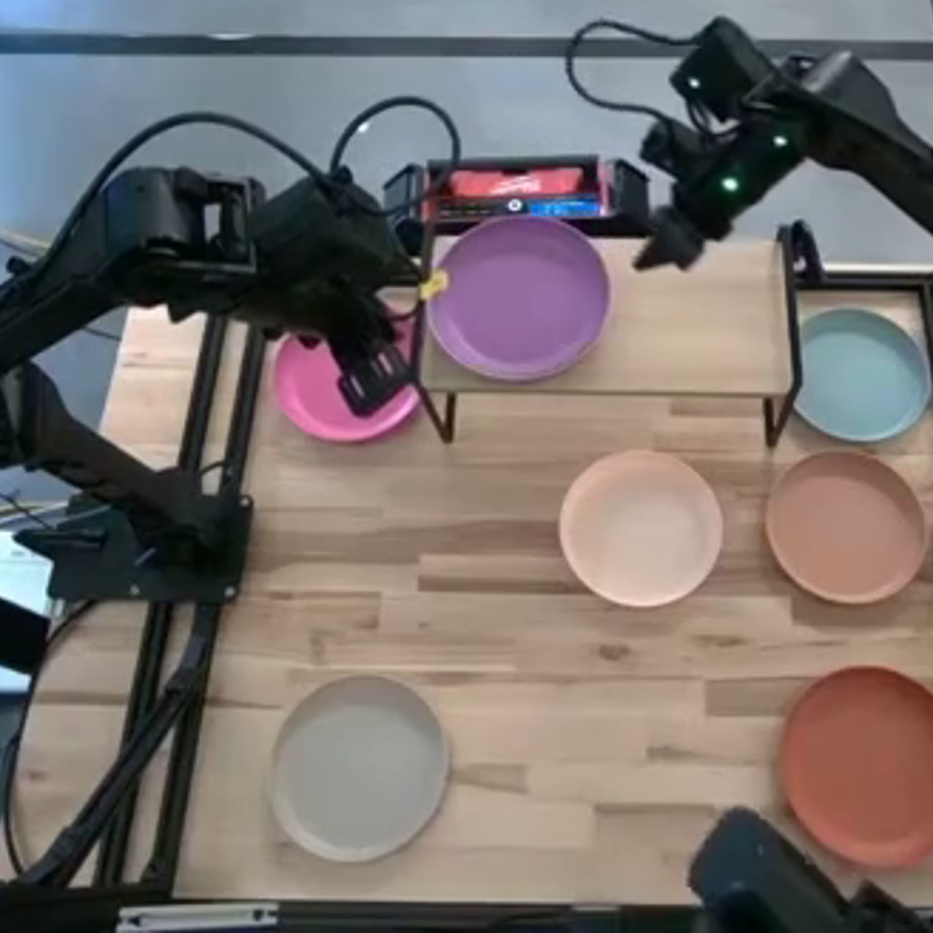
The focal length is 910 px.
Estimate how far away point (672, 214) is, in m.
0.771
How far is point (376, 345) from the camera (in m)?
0.677
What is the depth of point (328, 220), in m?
0.564
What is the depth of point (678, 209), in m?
0.783
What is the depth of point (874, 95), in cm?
69.9
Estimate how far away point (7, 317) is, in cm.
58.6
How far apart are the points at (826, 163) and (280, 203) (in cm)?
42.1
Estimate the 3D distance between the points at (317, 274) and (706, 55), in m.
0.376
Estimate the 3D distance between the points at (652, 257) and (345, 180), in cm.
35.5
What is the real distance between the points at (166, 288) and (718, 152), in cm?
46.6
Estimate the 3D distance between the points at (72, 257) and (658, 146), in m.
0.465
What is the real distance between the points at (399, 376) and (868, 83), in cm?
42.5
